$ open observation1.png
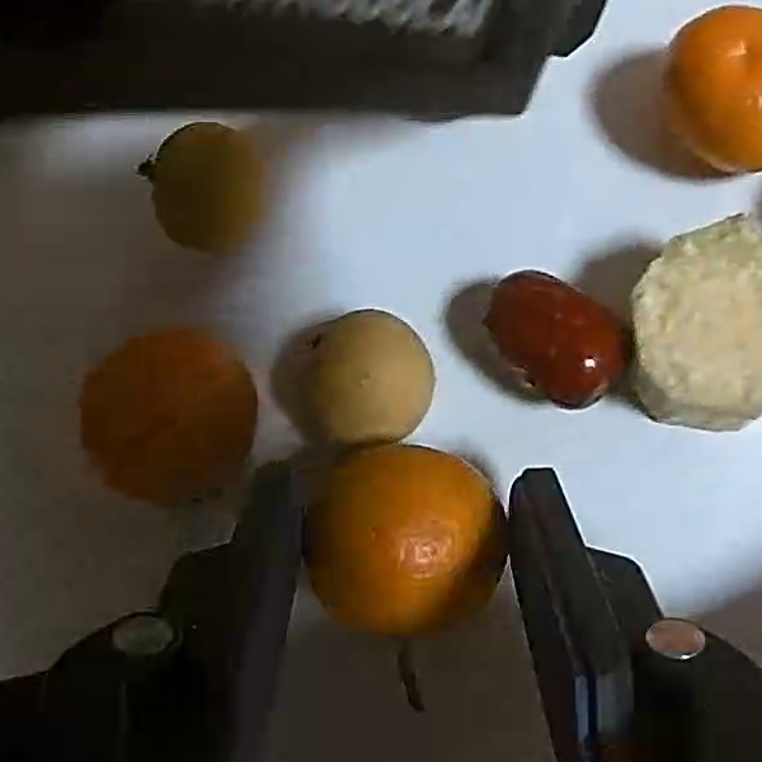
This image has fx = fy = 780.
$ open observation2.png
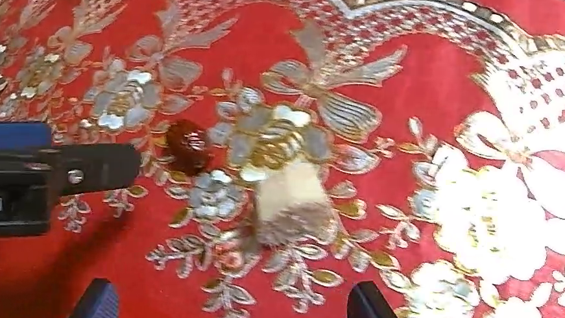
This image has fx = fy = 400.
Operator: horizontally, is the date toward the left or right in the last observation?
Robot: left
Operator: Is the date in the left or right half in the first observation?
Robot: right
